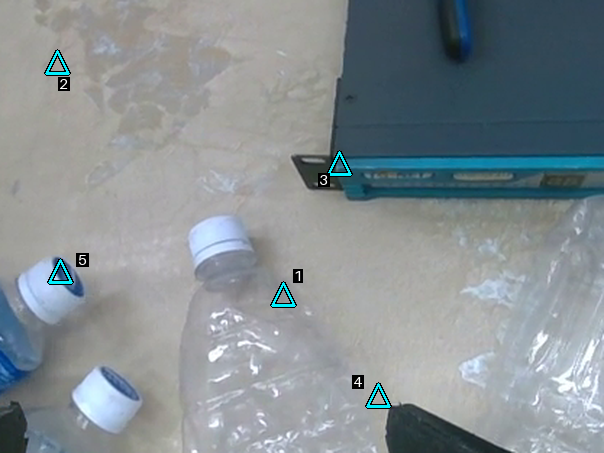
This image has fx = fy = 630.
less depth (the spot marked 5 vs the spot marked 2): The spot marked 5.
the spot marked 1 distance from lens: 31.8 cm.
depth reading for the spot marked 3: 29.6 cm.
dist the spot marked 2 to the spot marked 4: 29.6 cm.
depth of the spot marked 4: 29.9 cm.
